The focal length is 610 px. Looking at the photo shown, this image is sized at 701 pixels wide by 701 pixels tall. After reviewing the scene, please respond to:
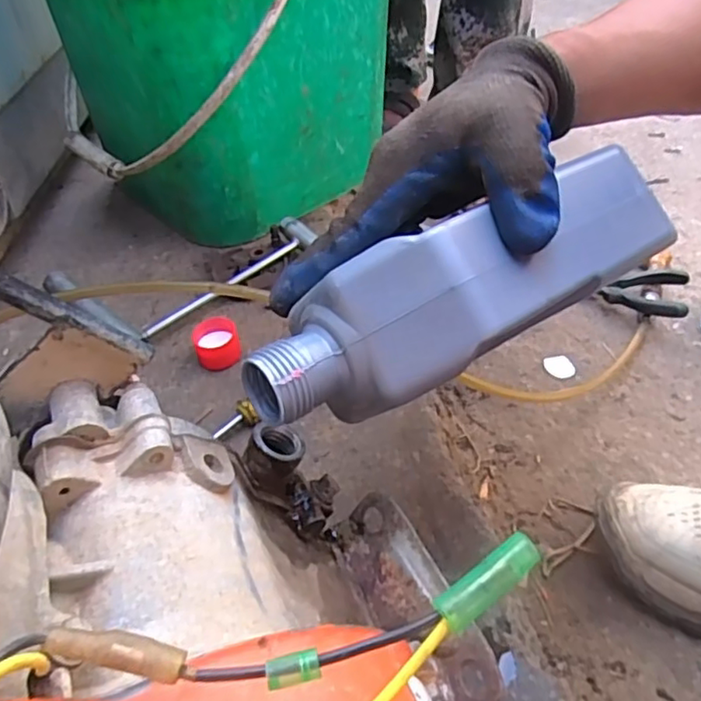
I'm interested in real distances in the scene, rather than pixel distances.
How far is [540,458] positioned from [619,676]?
0.180 m

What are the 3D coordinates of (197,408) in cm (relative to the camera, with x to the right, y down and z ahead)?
(-11.8, 4.2, 48.1)

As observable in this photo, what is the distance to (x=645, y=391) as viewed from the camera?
0.660 metres

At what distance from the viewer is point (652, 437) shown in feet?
2.008

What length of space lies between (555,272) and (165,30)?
1.270 ft

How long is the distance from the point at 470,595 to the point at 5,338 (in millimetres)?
530

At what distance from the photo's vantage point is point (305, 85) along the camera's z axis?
0.564 metres

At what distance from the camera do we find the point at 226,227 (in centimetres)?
60.9

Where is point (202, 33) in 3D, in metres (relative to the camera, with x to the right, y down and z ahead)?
(-0.121, -0.260, 0.474)

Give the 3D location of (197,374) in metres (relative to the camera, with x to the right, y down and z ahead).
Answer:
(-0.126, 0.018, 0.507)

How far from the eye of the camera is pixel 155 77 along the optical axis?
0.498m

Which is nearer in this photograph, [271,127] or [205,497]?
[205,497]

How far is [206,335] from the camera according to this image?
0.510m

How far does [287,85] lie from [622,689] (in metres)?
0.547

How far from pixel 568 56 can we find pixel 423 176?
4.29 inches

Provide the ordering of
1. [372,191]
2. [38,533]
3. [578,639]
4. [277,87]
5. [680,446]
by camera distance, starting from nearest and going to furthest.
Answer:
[38,533], [372,191], [578,639], [277,87], [680,446]

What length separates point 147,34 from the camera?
47.4 centimetres

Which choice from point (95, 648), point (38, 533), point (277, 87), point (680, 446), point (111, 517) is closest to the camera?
point (95, 648)

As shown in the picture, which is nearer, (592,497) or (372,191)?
(372,191)

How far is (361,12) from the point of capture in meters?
0.556

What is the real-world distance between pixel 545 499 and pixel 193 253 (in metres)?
0.408

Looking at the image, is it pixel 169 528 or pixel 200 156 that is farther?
pixel 200 156

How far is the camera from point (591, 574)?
0.507 metres
